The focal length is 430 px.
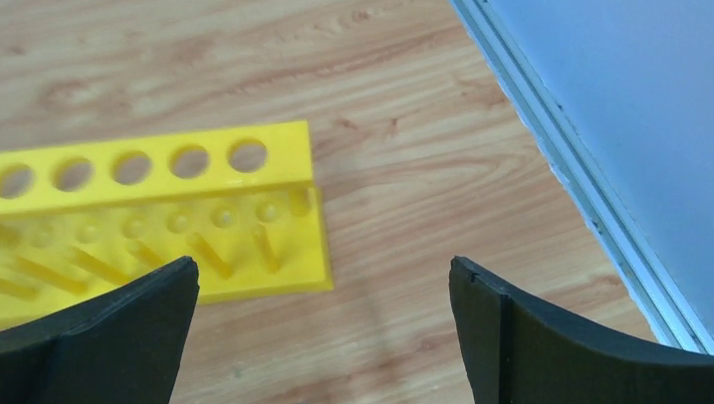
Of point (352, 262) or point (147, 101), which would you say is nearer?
point (352, 262)

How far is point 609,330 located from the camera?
0.084 m

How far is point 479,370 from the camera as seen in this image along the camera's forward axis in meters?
0.118

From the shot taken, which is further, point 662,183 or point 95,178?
point 662,183

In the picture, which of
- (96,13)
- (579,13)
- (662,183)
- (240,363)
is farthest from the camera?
(96,13)

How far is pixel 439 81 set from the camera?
0.375m

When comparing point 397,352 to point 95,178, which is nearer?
point 95,178

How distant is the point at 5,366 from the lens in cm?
6.1

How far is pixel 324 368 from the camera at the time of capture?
272mm

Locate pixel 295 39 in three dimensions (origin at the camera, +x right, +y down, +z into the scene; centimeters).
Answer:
(-5.7, -14.8, 39.1)

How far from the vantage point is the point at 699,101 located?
0.964ft

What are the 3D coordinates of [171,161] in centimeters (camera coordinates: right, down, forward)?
(-10.3, -2.2, 23.3)

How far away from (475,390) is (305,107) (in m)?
0.282

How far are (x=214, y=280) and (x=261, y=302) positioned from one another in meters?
0.035

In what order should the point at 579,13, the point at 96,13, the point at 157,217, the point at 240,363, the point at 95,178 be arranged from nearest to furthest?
the point at 95,178 < the point at 240,363 < the point at 157,217 < the point at 579,13 < the point at 96,13

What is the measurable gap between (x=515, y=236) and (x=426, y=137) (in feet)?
0.336

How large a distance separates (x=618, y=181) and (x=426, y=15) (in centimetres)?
22.9

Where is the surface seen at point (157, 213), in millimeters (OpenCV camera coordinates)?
(-142, 8, 298)

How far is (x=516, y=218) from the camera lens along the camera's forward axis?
322mm

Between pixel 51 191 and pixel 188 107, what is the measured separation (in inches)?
6.24

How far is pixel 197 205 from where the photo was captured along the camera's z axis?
301mm

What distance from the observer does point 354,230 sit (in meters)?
0.313
